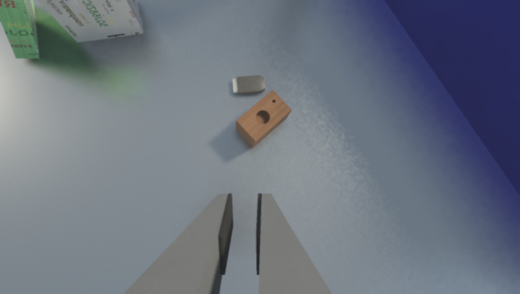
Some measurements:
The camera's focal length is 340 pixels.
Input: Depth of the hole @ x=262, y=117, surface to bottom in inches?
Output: 0.4
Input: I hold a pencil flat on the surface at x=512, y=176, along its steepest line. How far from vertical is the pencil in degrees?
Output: 0
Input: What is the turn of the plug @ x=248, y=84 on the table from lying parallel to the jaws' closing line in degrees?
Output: 5
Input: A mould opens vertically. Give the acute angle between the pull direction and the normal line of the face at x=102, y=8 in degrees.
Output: 90
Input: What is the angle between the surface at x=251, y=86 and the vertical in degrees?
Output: 90
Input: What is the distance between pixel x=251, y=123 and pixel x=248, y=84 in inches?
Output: 2.8
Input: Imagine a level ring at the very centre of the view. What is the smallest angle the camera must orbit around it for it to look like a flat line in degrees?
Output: 80
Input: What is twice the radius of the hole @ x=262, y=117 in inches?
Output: 0.7
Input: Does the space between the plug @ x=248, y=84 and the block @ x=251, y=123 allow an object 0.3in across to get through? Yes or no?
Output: yes
